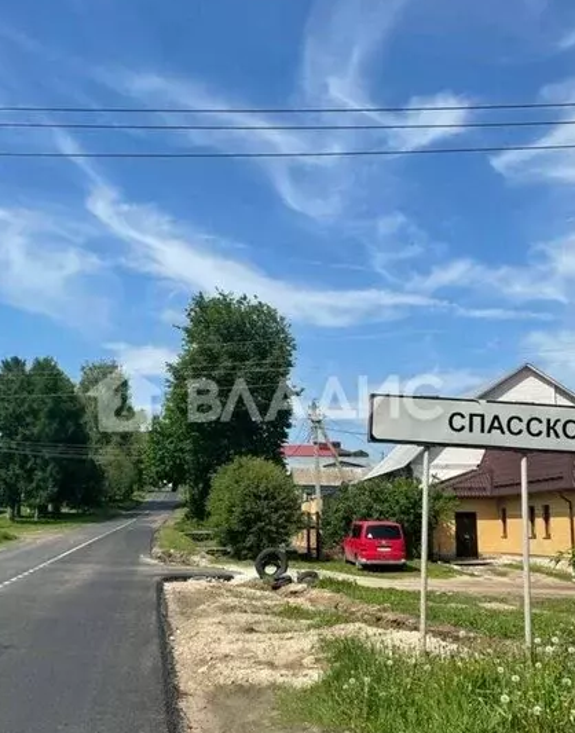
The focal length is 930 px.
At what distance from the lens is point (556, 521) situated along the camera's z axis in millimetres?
34273

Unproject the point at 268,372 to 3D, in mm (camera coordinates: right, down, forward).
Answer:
(-1055, 338, 52628)

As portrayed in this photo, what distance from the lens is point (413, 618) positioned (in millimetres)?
16612

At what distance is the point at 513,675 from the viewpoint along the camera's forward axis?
21.8 ft

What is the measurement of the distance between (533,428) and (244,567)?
2476cm

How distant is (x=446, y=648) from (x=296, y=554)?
29.2 m

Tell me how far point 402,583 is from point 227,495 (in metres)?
9.51

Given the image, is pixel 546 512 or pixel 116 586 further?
pixel 546 512

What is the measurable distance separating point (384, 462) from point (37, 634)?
4900cm

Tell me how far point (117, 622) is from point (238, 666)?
202 inches

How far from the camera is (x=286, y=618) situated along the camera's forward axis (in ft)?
53.3

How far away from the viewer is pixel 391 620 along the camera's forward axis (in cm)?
1629

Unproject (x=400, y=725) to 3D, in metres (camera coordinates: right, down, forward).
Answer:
(0.81, 2.56, 6.51)

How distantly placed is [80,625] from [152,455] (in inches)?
2079

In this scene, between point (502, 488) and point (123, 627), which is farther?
point (502, 488)

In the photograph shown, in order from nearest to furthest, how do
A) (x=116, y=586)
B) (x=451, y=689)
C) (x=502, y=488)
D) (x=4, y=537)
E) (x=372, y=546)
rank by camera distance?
(x=451, y=689) < (x=116, y=586) < (x=372, y=546) < (x=502, y=488) < (x=4, y=537)

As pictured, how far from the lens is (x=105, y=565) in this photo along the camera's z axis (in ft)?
99.5

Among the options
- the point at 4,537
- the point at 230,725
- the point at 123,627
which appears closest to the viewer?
the point at 230,725

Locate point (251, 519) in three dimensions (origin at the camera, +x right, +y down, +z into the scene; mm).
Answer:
(-1364, 5721, 34508)

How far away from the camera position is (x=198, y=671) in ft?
34.8

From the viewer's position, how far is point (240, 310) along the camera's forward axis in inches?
2123

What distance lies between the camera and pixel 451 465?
49367 millimetres

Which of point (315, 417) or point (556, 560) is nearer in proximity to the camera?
point (556, 560)
